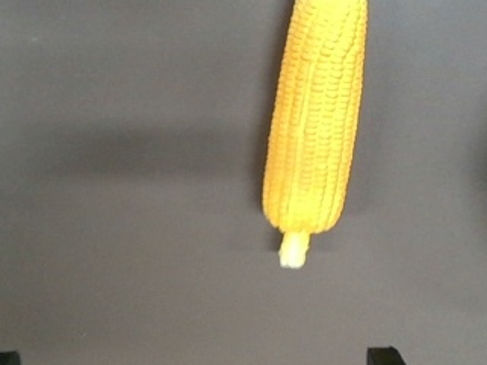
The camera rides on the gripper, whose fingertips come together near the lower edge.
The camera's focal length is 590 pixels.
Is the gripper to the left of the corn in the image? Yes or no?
yes
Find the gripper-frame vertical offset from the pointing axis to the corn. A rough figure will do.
up by 8 cm
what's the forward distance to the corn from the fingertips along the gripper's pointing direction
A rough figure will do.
roughly 17 cm
